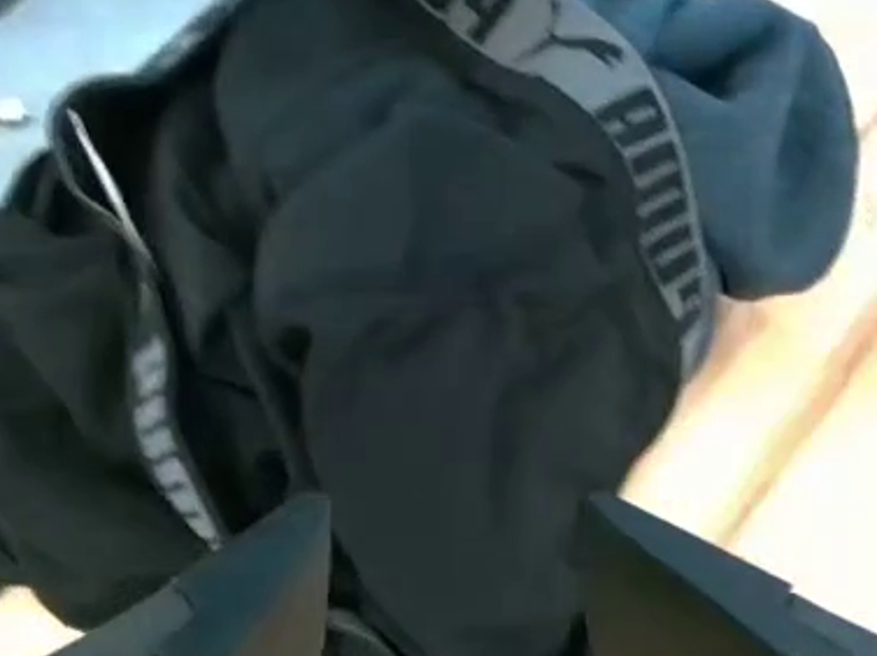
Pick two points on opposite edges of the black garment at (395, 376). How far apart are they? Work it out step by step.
Physical size ≈ 22.2 cm
Endpoints: (0, 209), (623, 473)
Size in the image = √((623 - 0)² + (473 - 209)²) = 677 px
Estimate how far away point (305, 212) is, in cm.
17.8
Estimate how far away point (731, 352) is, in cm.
30.5
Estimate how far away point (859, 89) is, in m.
0.34
